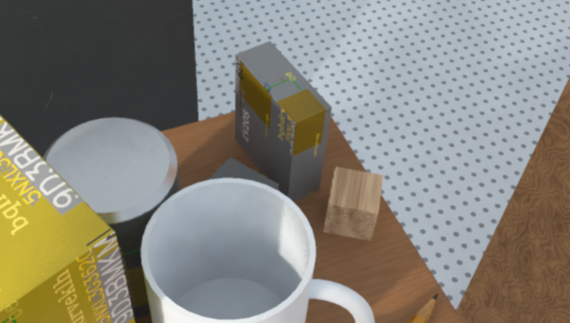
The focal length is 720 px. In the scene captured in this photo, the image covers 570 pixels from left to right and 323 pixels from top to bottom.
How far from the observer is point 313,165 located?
1.606ft

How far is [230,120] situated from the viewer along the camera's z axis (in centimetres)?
55.8

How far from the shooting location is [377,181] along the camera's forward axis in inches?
19.08

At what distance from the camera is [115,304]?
31.0 cm

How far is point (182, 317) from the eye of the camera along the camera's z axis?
33.8 centimetres

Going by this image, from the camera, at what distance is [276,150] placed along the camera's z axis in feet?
1.59

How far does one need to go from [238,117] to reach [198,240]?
0.13m

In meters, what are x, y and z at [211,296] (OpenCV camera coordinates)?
(-0.046, 0.085, 0.454)

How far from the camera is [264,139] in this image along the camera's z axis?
1.627ft

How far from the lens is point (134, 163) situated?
383mm

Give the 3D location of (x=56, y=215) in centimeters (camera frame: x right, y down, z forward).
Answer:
(-8.9, 2.1, 27.9)

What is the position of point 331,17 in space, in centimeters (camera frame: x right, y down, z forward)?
(10.9, -33.7, 170.4)

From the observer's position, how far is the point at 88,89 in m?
0.96

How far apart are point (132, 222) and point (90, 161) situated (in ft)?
0.14
